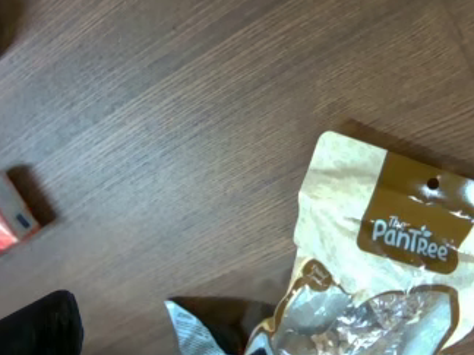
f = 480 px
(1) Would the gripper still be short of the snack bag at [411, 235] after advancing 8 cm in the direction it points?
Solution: Yes.
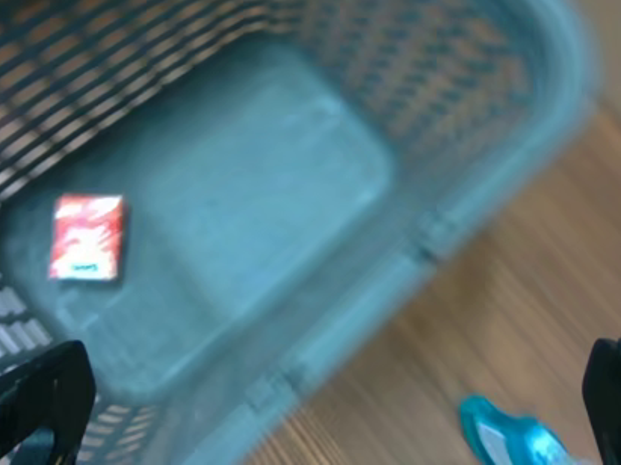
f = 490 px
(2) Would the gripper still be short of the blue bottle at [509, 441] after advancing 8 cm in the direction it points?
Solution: Yes.
